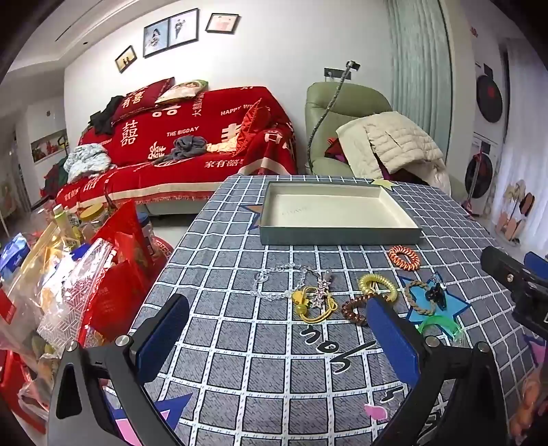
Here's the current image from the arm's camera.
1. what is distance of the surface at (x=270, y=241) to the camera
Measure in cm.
About 33.8cm from the camera.
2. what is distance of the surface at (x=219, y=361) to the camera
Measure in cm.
About 17.9cm from the camera.
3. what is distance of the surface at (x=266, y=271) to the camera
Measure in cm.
About 29.1cm from the camera.
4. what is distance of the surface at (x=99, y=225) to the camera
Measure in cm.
About 52.8cm from the camera.
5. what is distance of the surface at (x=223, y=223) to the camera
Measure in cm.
About 40.4cm from the camera.
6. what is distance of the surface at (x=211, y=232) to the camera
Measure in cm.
About 37.6cm from the camera.
